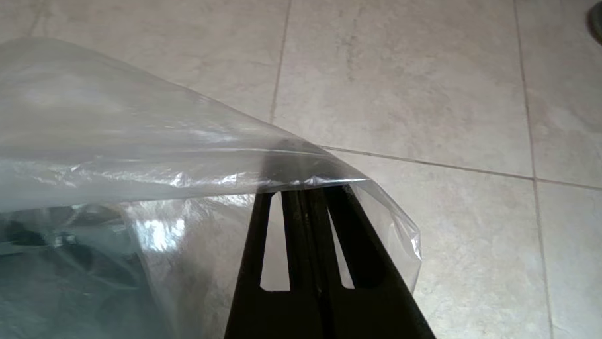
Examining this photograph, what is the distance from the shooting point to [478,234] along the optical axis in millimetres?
451

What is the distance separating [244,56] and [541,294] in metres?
0.398

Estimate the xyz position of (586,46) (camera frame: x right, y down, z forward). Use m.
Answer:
(0.358, -0.155, 0.568)

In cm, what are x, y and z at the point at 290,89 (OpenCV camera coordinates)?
(-1.3, -9.1, 48.8)

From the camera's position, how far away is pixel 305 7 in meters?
0.534

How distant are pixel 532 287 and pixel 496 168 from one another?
12.6 cm

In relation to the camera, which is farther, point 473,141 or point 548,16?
point 548,16

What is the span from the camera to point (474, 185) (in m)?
0.471

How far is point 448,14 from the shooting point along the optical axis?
558mm

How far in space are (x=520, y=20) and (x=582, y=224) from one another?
0.269m

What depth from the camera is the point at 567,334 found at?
0.425 metres

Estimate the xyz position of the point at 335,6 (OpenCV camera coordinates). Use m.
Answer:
(0.042, -0.202, 0.540)

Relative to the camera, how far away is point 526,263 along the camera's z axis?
44.6 centimetres

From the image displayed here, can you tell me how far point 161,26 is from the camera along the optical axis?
498 mm

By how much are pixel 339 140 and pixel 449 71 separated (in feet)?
0.547

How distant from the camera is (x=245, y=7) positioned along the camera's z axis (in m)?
0.523

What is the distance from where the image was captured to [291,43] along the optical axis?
512 millimetres

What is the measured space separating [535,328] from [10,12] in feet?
2.166

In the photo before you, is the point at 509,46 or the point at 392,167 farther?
the point at 509,46

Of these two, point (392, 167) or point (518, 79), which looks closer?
point (392, 167)

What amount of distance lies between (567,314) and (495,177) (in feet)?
0.485
